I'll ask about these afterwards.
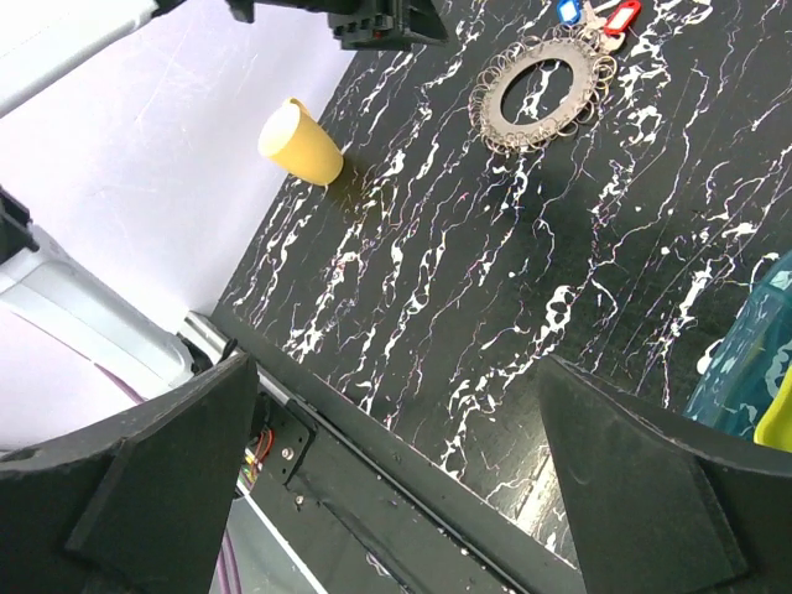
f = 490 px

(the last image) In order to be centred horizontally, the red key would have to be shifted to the left.
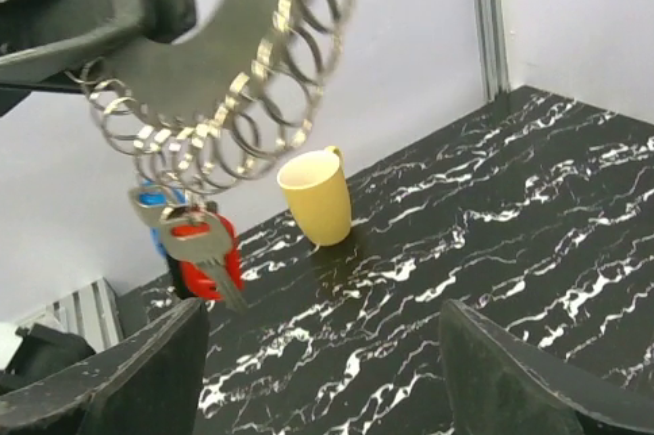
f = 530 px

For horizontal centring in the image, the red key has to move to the right.
